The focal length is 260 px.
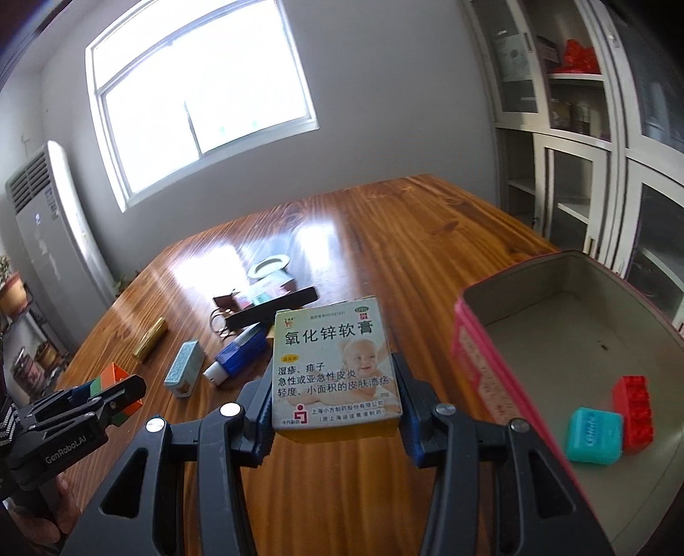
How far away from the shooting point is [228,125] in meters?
1.151

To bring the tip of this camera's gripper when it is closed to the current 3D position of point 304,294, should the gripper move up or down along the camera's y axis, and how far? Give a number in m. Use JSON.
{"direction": "up", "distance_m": 0.034}

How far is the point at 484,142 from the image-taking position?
1.127m

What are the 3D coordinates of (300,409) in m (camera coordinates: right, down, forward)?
(-0.012, 0.040, 0.084)

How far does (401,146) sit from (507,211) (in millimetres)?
783

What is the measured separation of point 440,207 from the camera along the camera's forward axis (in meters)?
0.496

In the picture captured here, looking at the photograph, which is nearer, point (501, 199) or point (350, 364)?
point (350, 364)

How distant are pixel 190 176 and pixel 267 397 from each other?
5.028ft

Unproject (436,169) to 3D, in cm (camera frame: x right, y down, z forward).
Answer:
(53.5, -66.3, 123.5)

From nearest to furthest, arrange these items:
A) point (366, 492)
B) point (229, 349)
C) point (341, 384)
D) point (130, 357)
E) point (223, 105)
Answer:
point (341, 384) < point (366, 492) < point (229, 349) < point (130, 357) < point (223, 105)

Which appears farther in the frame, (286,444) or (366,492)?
(286,444)

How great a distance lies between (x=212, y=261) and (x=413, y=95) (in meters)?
1.234

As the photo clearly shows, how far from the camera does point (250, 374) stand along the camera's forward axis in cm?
25.0

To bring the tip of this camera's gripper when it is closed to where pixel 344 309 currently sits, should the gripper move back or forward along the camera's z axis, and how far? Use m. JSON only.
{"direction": "back", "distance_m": 0.022}

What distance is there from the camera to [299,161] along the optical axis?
47.64 inches

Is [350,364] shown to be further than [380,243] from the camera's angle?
No

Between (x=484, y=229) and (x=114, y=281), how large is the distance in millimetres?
2085

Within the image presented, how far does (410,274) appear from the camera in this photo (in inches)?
12.86

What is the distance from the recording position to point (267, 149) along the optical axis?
1167 mm

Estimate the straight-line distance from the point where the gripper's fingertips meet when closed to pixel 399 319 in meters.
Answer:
0.151

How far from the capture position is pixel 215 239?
0.703 m

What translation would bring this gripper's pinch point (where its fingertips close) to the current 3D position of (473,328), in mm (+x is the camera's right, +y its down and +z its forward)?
(91, -13, 30)

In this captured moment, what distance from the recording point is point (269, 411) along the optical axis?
3.28 inches

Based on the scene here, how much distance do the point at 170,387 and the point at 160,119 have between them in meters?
1.679

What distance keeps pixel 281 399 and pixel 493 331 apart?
0.210 meters

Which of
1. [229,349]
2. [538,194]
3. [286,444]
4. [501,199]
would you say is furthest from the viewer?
[501,199]

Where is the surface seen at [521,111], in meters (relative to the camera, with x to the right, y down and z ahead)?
(0.958, -0.939, 0.857)
